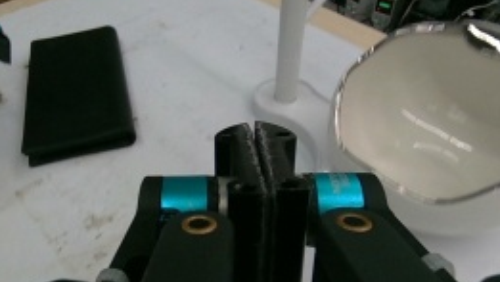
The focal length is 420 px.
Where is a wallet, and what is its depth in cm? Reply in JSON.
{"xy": [79, 117], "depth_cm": 36.3}
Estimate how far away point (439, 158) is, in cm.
29.9
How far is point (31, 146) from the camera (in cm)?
34.1
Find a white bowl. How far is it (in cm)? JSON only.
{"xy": [458, 119], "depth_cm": 29.2}
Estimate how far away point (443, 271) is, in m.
0.069
